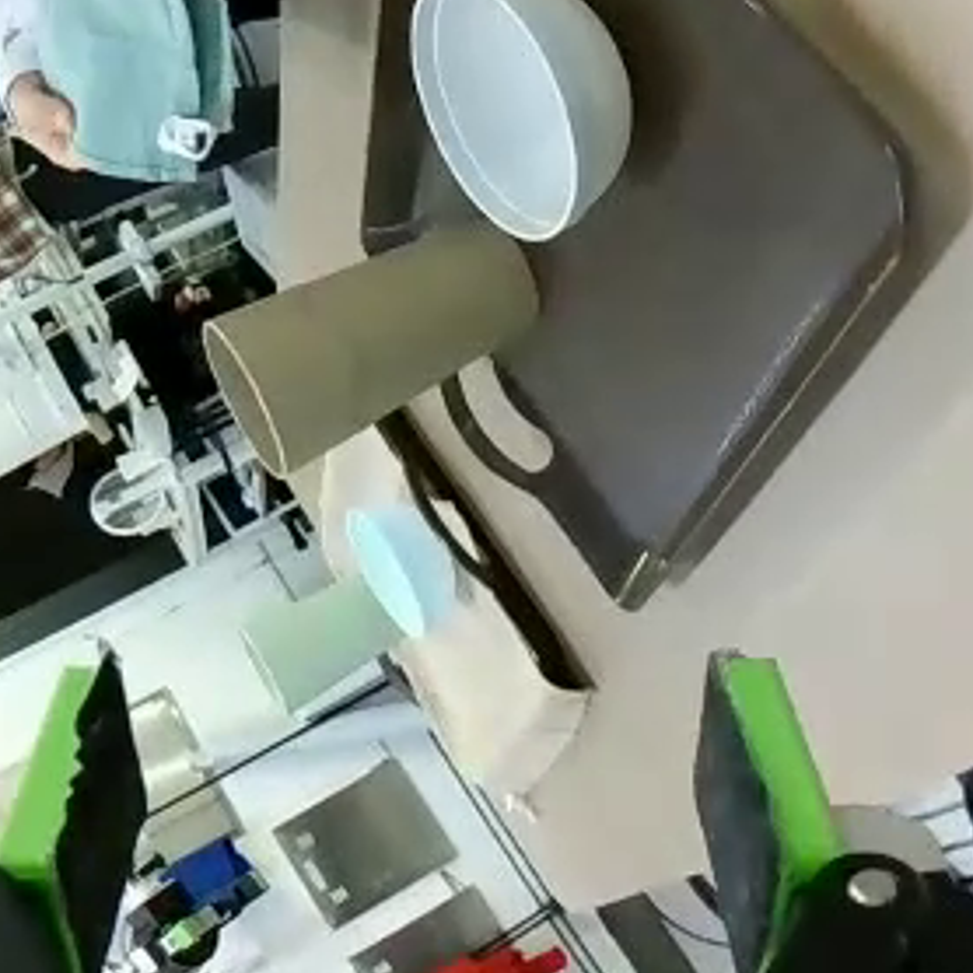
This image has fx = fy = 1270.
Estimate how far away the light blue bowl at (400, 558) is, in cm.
96.4
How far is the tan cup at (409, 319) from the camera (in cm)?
65.8
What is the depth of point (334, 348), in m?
0.600
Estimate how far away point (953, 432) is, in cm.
42.5
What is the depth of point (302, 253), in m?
1.001
